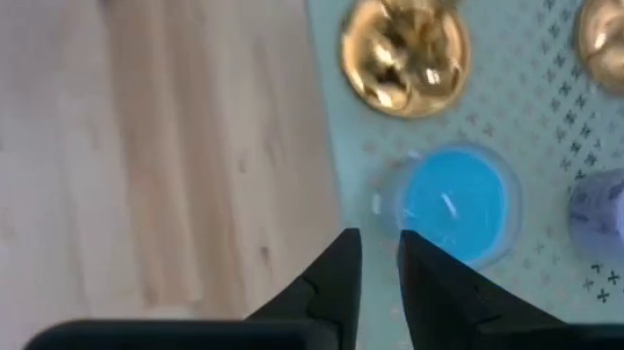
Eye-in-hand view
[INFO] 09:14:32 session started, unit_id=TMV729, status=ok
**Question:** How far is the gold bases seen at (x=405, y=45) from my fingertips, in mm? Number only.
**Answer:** 105

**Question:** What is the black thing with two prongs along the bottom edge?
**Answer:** A gripper.

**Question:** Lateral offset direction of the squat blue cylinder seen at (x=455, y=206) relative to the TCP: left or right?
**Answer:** right

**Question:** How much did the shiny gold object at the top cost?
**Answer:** Can't tell from the photo.

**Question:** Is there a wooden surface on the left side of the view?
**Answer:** Yes, there is.

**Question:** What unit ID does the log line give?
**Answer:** The log line gives the unit ID TMV729.

